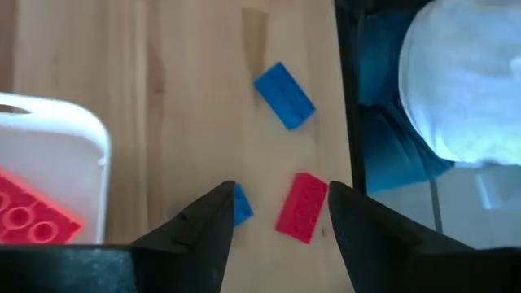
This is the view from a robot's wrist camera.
If one sentence says the red-orange block near (32, 216) is not left of centre and another says the red-orange block near (32, 216) is not right of centre, which sentence is correct, the second or the first?

The second

If the red block near (303, 207) were picked up and set down right beside the red-orange block near (32, 216), would it have moved mostly toward the camera or away from the camera?

Toward the camera

